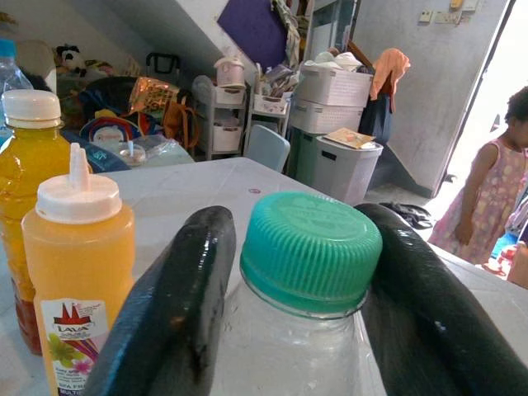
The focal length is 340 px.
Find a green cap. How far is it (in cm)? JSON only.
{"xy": [312, 247], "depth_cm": 6.8}
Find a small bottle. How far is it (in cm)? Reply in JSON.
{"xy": [77, 230], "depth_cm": 16.5}
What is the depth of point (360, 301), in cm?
7.7
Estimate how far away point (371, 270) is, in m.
0.074
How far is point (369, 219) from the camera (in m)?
0.082
